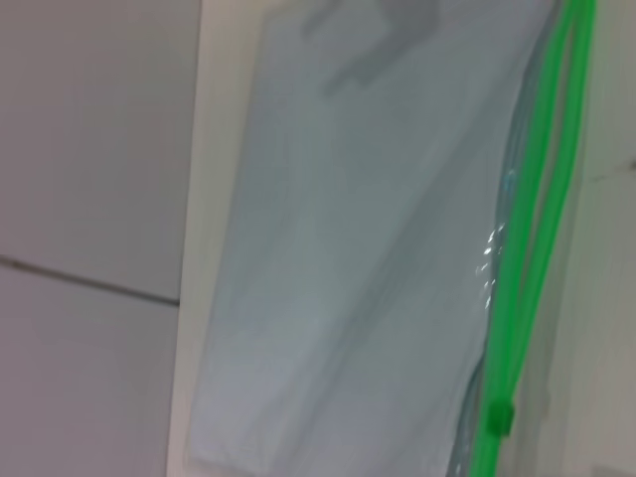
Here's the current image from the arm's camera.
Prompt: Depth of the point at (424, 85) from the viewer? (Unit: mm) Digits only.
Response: 331

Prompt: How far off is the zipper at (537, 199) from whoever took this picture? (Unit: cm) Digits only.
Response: 26.8

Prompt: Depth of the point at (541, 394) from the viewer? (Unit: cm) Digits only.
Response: 24.4

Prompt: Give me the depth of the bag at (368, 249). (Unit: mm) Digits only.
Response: 326

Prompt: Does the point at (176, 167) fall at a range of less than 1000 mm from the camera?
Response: Yes

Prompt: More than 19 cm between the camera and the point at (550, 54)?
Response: Yes

